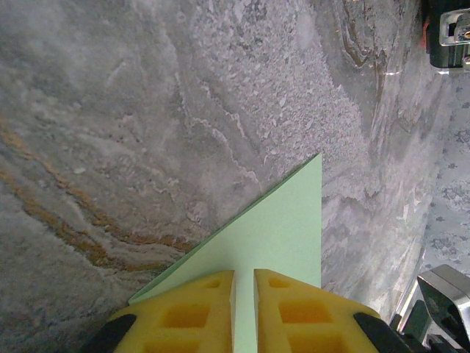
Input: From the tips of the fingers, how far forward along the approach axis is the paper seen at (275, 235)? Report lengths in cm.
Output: 2.5 cm
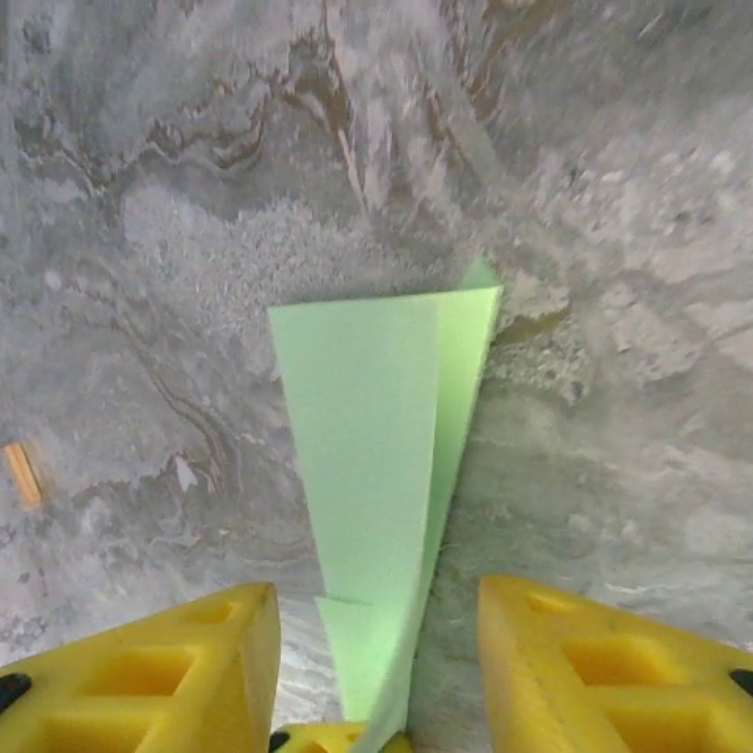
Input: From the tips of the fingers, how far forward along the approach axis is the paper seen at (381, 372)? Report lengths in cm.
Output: 8.6 cm
